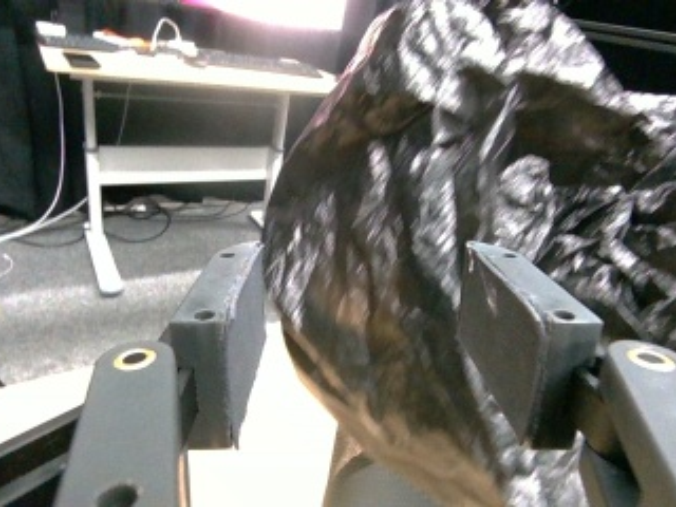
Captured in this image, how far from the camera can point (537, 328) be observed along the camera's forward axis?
74 millimetres

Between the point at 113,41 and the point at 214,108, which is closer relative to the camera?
the point at 113,41

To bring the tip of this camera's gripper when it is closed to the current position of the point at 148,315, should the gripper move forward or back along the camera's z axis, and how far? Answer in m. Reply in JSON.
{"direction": "forward", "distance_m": 1.330}

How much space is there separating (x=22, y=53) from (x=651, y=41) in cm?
183.4

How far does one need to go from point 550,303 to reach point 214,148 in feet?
6.269

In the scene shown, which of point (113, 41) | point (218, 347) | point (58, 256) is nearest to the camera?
point (218, 347)

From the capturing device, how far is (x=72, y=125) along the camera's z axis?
5.355 ft

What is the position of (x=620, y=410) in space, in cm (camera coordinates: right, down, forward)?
(3.8, 2.1, 6.3)

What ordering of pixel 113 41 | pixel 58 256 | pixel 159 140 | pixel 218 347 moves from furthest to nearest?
pixel 159 140, pixel 58 256, pixel 113 41, pixel 218 347

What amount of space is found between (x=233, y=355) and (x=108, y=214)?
2.096 metres

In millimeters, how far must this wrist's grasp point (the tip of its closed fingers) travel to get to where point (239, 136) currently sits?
1980

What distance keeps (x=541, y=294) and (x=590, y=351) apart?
12 mm

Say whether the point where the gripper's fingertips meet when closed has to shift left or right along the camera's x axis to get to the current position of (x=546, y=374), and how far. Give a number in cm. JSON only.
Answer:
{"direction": "right", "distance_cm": 2.8}

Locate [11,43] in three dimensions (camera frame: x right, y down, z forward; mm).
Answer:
(-1080, -696, 1462)

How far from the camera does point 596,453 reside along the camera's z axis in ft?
0.223

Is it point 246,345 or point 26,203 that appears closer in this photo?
point 246,345

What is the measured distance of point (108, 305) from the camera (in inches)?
57.03

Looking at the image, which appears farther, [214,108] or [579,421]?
[214,108]

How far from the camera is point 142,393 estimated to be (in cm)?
5.9

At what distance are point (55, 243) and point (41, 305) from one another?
37.4 cm

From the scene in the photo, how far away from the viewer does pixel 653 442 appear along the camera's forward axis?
0.054m

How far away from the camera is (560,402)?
2.96 inches

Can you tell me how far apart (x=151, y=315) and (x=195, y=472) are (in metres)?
1.149

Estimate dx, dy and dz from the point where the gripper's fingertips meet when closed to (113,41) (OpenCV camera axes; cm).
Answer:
(-70.8, -67.1, 128.2)

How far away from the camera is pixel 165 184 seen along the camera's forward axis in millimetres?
2093

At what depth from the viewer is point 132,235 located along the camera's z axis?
1.828 meters

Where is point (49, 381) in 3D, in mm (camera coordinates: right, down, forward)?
(-292, 129, 449)
